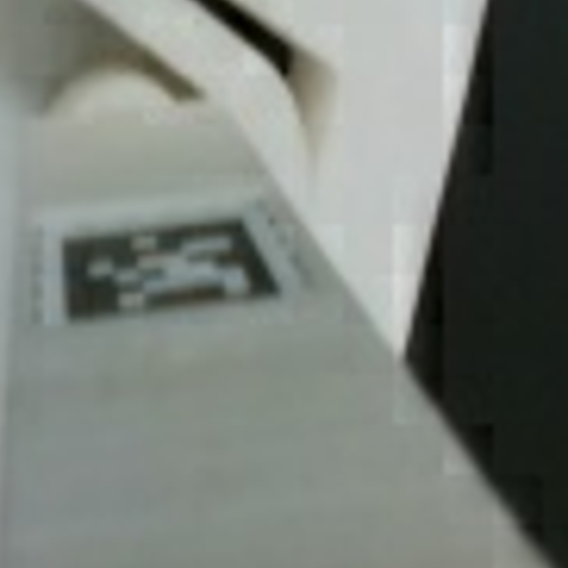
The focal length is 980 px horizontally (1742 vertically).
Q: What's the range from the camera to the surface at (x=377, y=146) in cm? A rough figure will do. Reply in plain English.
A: 16 cm.
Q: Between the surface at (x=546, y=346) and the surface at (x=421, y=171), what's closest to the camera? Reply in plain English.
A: It looks like the surface at (x=421, y=171) is nearer.
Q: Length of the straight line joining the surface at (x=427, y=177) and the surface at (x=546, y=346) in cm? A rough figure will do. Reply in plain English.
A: Around 5 cm, point to point.
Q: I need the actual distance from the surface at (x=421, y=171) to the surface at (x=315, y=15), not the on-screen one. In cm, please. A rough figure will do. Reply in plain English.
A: About 2 cm.
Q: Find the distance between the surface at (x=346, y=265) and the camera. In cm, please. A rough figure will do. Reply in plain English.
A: 16 cm from the camera.
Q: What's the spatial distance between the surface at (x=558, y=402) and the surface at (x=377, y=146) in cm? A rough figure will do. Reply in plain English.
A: About 6 cm.
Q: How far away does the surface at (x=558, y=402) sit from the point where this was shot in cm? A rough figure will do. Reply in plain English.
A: Estimated at 20 cm.
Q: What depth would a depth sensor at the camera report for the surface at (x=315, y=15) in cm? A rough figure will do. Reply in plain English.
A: That's 16 cm.
